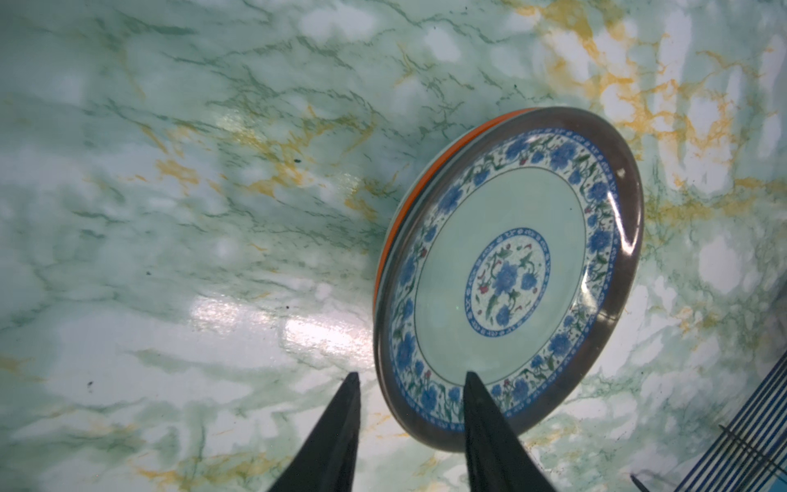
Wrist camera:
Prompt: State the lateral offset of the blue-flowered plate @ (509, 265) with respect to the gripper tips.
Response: Right by 5.3 centimeters

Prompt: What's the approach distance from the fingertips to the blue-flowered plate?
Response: About 5.7 centimeters

